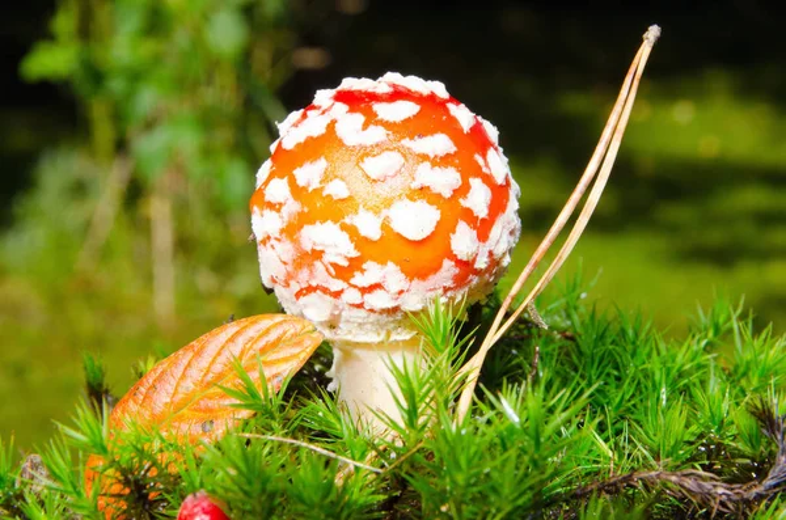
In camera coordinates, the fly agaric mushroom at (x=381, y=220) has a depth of 209 millimeters.
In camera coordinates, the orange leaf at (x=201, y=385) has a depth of 216 millimeters.
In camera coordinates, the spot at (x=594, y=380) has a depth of 243 millimeters.
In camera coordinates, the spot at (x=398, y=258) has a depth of 210 millimeters.
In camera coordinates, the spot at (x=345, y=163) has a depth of 211 millimeters.
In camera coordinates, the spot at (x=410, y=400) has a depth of 197 millimeters.
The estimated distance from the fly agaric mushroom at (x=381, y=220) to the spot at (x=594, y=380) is 55 millimeters.
